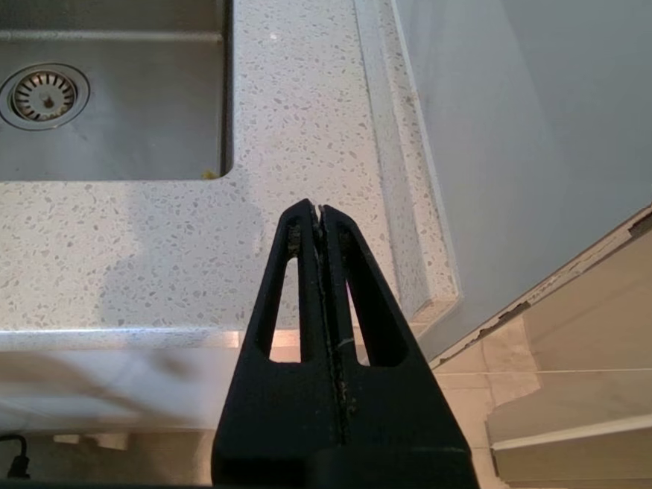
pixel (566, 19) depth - 17 cm
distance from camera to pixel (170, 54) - 61 cm
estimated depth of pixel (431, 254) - 25 cm
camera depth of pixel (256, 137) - 31 cm
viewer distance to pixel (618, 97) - 15 cm
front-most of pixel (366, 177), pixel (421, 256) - Pixel (421, 256)
